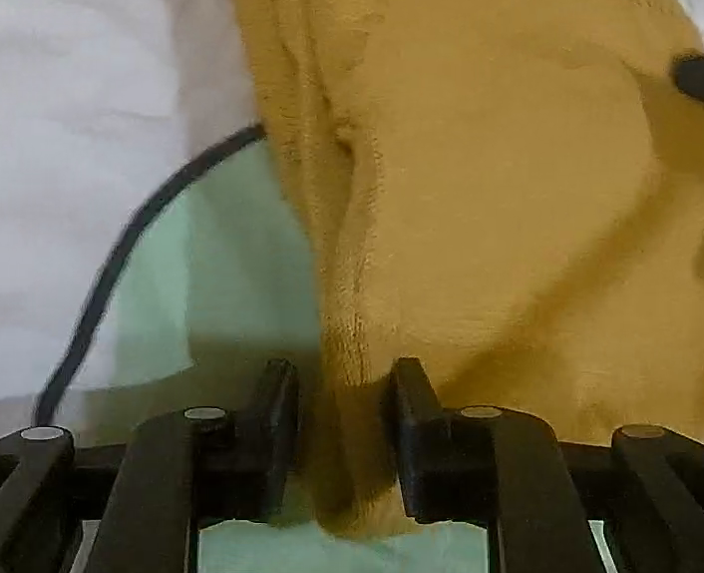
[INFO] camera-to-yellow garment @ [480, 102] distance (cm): 17
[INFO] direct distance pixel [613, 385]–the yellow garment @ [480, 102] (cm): 7
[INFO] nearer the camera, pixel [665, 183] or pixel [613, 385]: pixel [613, 385]
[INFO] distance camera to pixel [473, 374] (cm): 14
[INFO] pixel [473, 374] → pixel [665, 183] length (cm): 10
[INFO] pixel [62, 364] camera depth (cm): 11
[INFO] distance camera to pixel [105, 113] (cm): 14
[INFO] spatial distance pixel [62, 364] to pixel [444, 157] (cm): 9
